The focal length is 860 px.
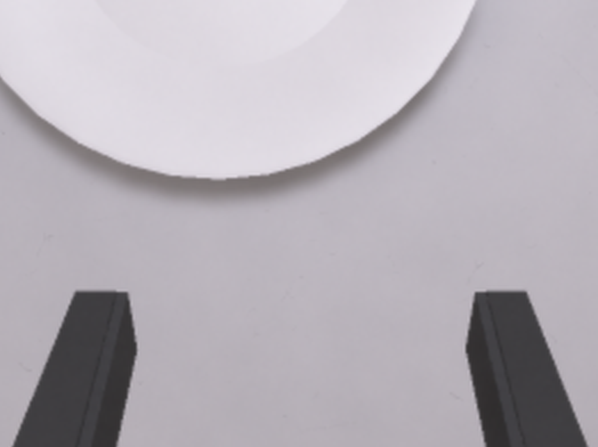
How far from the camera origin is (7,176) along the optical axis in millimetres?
395

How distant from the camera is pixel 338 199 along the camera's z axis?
1.283 feet

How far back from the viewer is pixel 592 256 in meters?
0.39

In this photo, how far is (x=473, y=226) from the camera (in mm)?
389

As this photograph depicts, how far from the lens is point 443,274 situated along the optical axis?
390 millimetres

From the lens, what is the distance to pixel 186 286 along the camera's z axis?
1.291ft

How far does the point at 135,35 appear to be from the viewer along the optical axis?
15.30 inches
